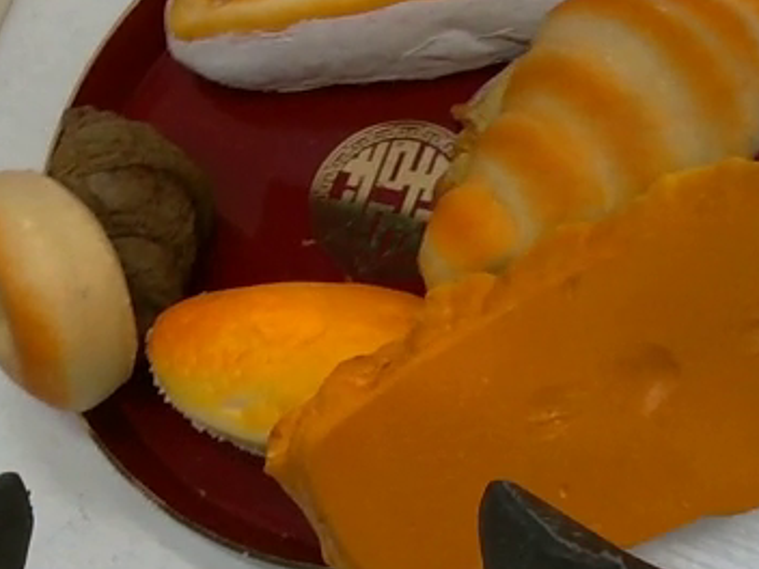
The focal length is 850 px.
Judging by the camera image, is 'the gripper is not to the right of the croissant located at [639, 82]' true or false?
True
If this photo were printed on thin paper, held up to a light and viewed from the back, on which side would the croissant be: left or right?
Left
